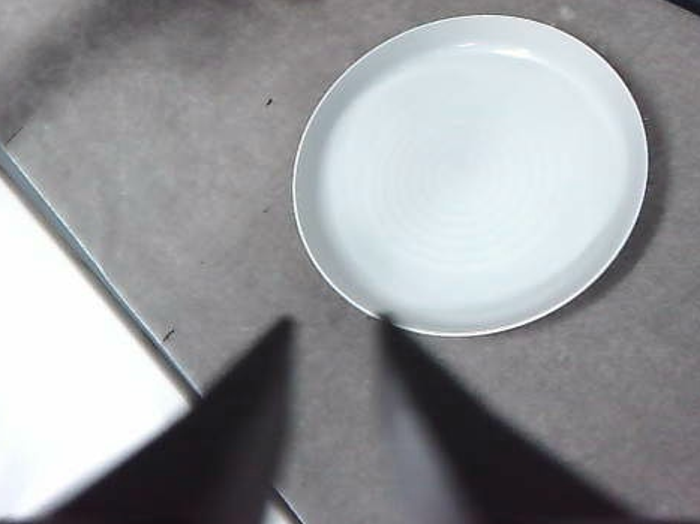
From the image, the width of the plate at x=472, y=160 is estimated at 0.183 m.
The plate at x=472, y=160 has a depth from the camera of 0.369 m.
